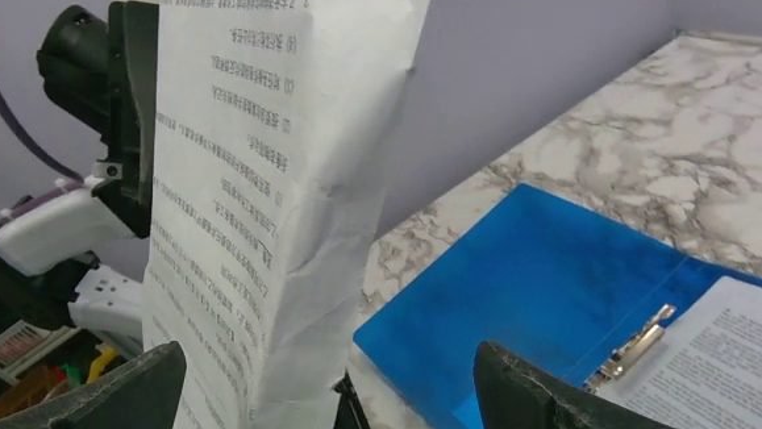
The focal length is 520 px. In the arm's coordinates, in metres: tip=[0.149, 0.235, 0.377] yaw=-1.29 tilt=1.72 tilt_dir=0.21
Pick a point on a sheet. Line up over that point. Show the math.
Sheet: pixel (284, 61)
Spot straight below the gripper: (326, 353)
Offset right in the image ≈ 0.030 m (measured parallel to the ground, though from here the point appears left of the landing spot)
Offset up in the image ≈ 0.020 m
Image right, in the arm's axes = (cos(yaw), sin(yaw)) = (cos(-1.29), sin(-1.29)) = (0.277, -0.961)
Image up, in the arm's axes = (-sin(yaw), cos(yaw)) = (0.961, 0.277)
Move = offset right · image right + offset up · image up = 0.030 · (0.277, -0.961) + 0.020 · (0.961, 0.277) = (0.028, -0.023) m
Target = tip + move = (0.149, 0.235) + (0.028, -0.023) = (0.177, 0.212) m
Length of the move = √(0.028² + (-0.023)²) = 0.036 m
Lined up to begin with (within 0.02 m)? 0.036 ≥ 0.02, so no
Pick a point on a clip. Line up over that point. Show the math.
Clip: pixel (627, 354)
Spot straight below the gripper: (326, 353)
Offset right in the image ≈ 0.113 m
Offset up in the image ≈ 0.222 m
Image right, in the arm's axes = (cos(yaw), sin(yaw)) = (cos(-1.29), sin(-1.29)) = (0.277, -0.961)
Image up, in the arm's axes = (-sin(yaw), cos(yaw)) = (0.961, 0.277)
Move = offset right · image right + offset up · image up = 0.113 · (0.277, -0.961) + 0.222 · (0.961, 0.277) = (0.245, -0.047) m
Target = tip + move = (0.149, 0.235) + (0.245, -0.047) = (0.394, 0.188) m
Length of the move = √(0.245² + (-0.047)²) = 0.249 m
Lined up to begin with (within 0.02 m)? 0.249 ≥ 0.02, so no
